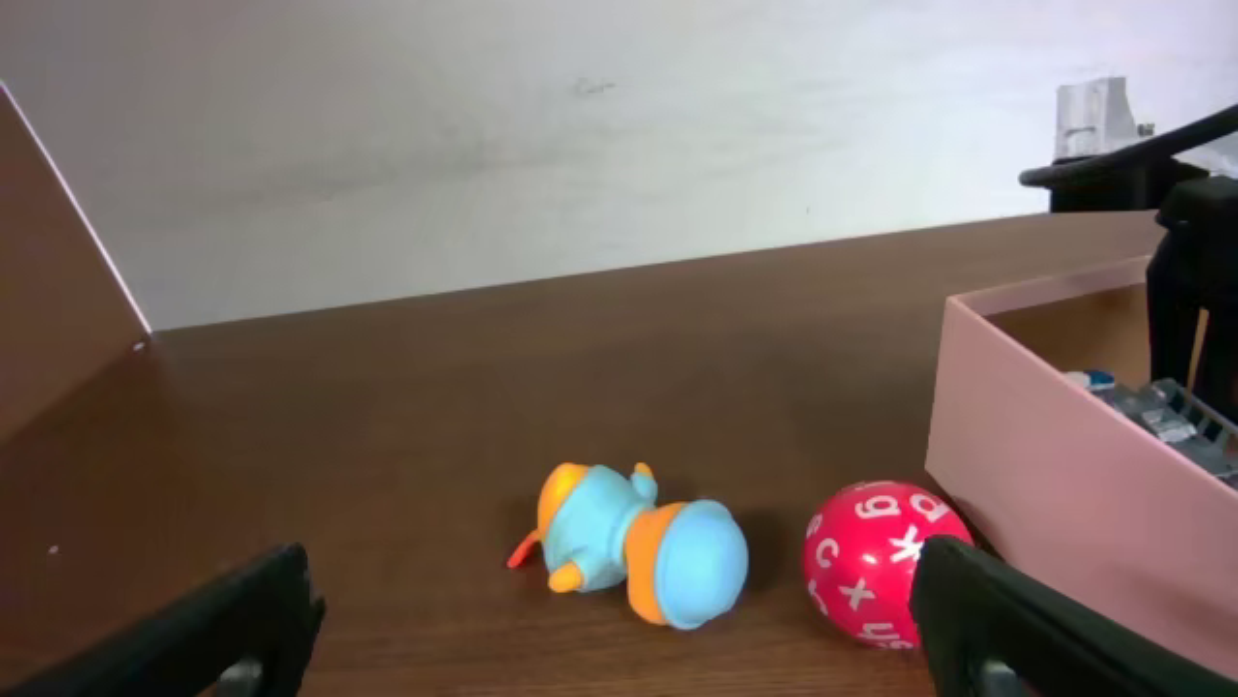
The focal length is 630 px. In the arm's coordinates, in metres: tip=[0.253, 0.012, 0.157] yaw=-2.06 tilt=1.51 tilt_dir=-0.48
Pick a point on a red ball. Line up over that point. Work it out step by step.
Red ball: pixel (871, 525)
Going straight down, the gripper lands: below the image
Offset right in the image ≈ 0.080 m
Offset up in the image ≈ 0.108 m
Image right, in the arm's axes = (cos(yaw), sin(yaw)) = (cos(-2.06), sin(-2.06)) = (-0.470, -0.883)
Image up, in the arm's axes = (-sin(yaw), cos(yaw)) = (0.883, -0.470)
Move = offset right · image right + offset up · image up = 0.080 · (-0.470, -0.883) + 0.108 · (0.883, -0.470) = (0.058, -0.121) m
Target = tip + move = (0.253, 0.012) + (0.058, -0.121) = (0.311, -0.109) m
Distance to move = √(0.058² + (-0.121)²) = 0.134 m
Already lined up (within 0.02 m)? 0.134 ≥ 0.02, so no
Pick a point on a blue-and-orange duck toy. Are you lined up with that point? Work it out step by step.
Blue-and-orange duck toy: pixel (672, 548)
Going straight down, the gripper lands: below the image
Offset right in the image ≈ 0.003 m
Offset up in the image ≈ 0.114 m
Image right, in the arm's axes = (cos(yaw), sin(yaw)) = (cos(-2.06), sin(-2.06)) = (-0.470, -0.883)
Image up, in the arm's axes = (-sin(yaw), cos(yaw)) = (0.883, -0.470)
Move = offset right · image right + offset up · image up = 0.003 · (-0.470, -0.883) + 0.114 · (0.883, -0.470) = (0.099, -0.056) m
Target = tip + move = (0.253, 0.012) + (0.099, -0.056) = (0.352, -0.044) m
Distance to move = √(0.099² + (-0.056)²) = 0.114 m
Lined up (within 0.02 m)? 0.114 ≥ 0.02, so no
